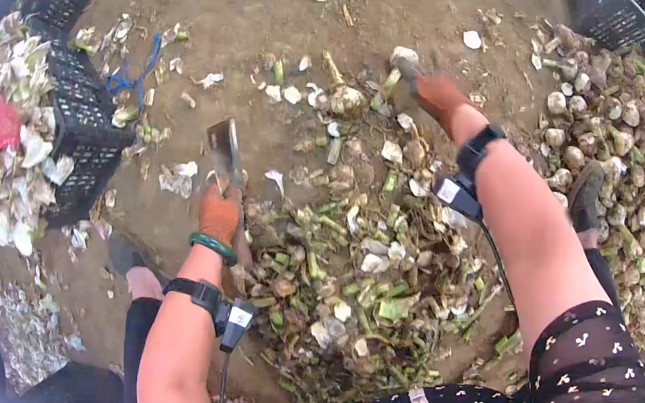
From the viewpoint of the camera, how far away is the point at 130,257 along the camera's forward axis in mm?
537

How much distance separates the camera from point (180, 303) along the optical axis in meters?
0.27

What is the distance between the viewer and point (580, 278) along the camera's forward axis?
0.18m

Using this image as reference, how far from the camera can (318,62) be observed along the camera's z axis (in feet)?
1.51

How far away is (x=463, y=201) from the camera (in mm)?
305

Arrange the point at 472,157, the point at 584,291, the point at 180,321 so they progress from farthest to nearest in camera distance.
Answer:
the point at 472,157 → the point at 180,321 → the point at 584,291

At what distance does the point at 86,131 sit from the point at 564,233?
0.69 m

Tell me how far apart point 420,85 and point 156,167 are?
0.51 meters

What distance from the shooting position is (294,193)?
0.47m

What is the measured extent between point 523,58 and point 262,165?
22.32 inches

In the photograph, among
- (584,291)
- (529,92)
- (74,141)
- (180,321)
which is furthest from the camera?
(529,92)

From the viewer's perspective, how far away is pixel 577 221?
1.290ft

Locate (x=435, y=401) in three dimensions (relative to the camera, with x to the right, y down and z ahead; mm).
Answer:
(104, 186, 205)

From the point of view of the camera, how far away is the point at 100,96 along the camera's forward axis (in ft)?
1.58

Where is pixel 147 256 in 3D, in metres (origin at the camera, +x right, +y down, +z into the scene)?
(-0.378, 0.124, 0.535)

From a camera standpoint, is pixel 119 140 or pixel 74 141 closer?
pixel 74 141

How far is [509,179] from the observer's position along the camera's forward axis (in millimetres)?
237

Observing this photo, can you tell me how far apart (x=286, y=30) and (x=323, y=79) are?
124 millimetres

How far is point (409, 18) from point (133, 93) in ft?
1.92

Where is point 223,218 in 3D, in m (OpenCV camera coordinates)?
(-0.134, 0.024, 0.376)

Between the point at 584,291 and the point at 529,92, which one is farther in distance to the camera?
the point at 529,92

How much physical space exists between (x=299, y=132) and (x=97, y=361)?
868mm

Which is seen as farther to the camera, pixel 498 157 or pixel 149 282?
pixel 149 282
